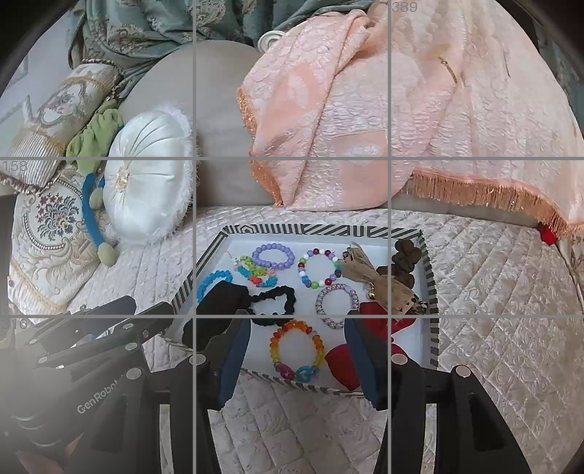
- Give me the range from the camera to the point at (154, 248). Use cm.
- 47.4cm
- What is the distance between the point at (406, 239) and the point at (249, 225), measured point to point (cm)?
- 25.2cm
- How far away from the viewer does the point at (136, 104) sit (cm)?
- 47.7cm
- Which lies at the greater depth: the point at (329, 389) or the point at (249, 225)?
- the point at (249, 225)
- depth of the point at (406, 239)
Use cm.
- 30.0cm
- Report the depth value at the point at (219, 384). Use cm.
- 6.8cm
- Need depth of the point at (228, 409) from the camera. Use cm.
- 19.6cm
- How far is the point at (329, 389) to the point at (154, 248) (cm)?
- 49.8cm
